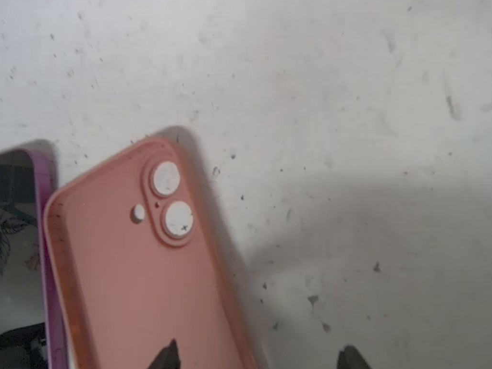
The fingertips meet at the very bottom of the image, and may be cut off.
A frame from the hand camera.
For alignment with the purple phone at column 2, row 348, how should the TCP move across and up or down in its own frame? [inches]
Move the gripper 4.7 in to the left and 1.9 in down.
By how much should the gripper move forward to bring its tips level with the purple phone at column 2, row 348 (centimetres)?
That'd be 4.3 cm.
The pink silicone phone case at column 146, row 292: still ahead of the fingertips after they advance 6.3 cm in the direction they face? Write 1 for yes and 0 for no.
0
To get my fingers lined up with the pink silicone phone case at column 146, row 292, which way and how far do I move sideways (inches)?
1.8 in to the left, roughly.
